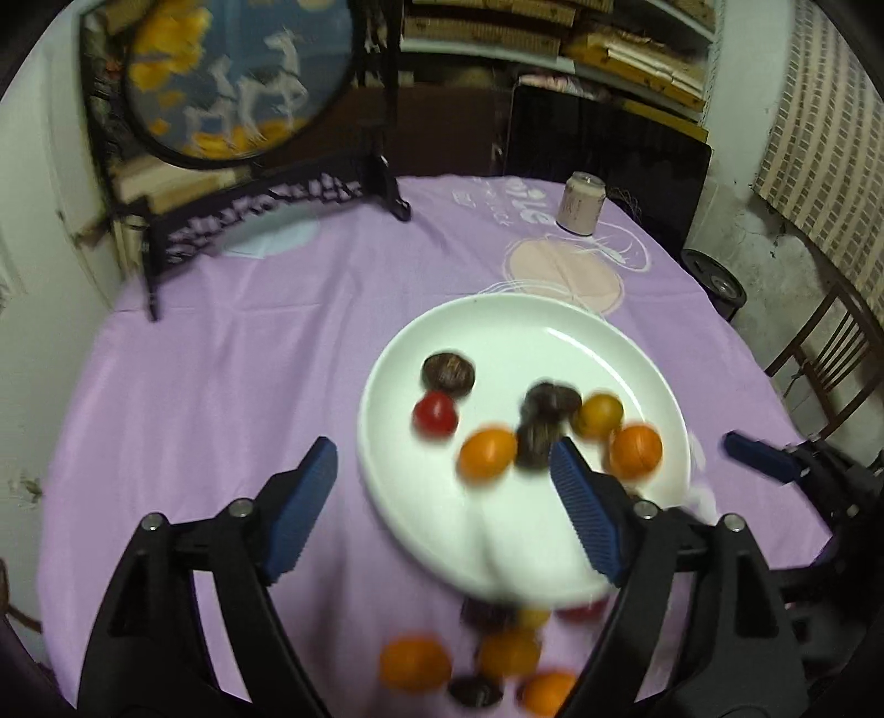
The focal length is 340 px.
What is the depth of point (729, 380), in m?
0.295
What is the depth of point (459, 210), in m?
0.489
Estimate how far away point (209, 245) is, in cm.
37.0
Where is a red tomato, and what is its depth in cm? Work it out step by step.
Position in the image: (434, 415)
Edge pixels: (435, 391), (435, 439)
Apparent size = 439 - 391 = 48 px
Real size ≈ 3.3 cm
Depth = focal length × real size / apparent size = 340 × 3.3 / 48 = 23.4 cm
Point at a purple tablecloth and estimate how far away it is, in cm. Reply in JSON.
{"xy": [220, 359], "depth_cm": 26.5}
